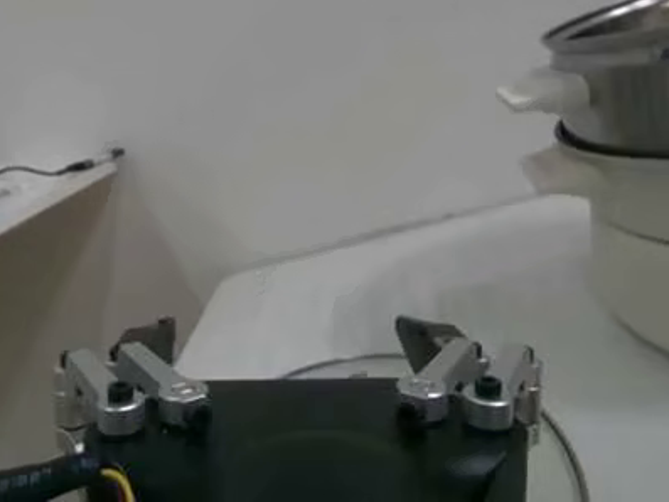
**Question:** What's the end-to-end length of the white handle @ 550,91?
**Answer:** 6.0 centimetres end to end.

